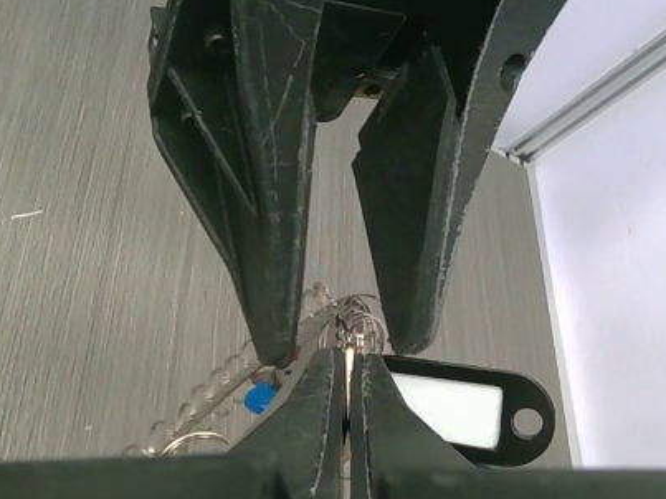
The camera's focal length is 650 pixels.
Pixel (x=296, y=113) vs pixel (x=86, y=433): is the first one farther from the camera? no
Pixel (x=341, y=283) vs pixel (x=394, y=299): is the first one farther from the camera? yes
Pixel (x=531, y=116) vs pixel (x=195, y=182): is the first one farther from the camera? yes
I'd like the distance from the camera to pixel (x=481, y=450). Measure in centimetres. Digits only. 14.2
